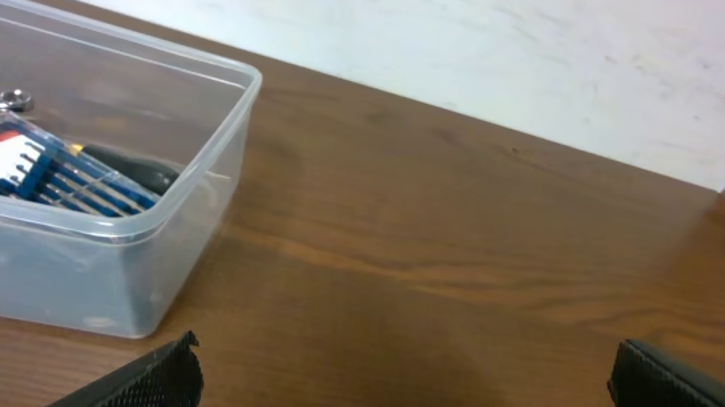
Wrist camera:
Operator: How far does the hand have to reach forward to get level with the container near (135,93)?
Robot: 0.253 m
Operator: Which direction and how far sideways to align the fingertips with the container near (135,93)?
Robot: 0.200 m to the left
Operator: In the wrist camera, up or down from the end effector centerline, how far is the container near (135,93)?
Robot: 0.023 m up
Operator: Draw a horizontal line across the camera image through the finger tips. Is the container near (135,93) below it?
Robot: no
